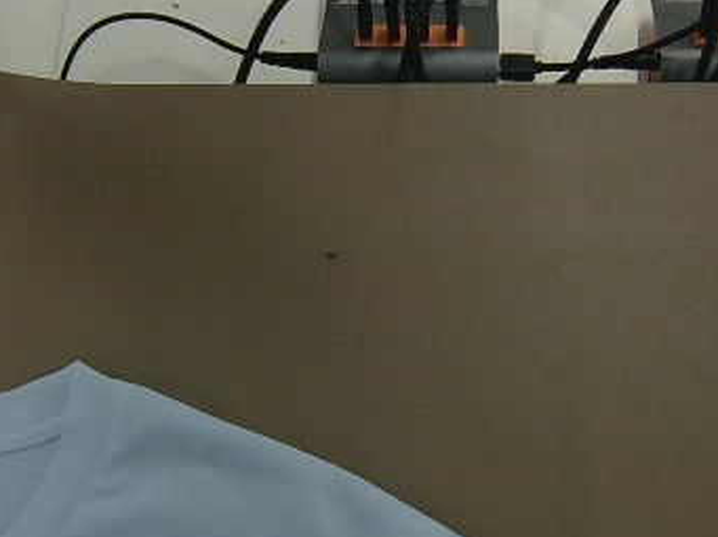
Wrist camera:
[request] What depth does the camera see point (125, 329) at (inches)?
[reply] 15 inches.
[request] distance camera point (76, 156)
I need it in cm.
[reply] 42 centimetres.
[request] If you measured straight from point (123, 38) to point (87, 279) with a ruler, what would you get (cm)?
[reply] 21 centimetres.
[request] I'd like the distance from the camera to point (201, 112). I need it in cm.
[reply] 42 centimetres.
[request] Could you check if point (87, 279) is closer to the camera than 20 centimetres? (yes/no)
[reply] No.
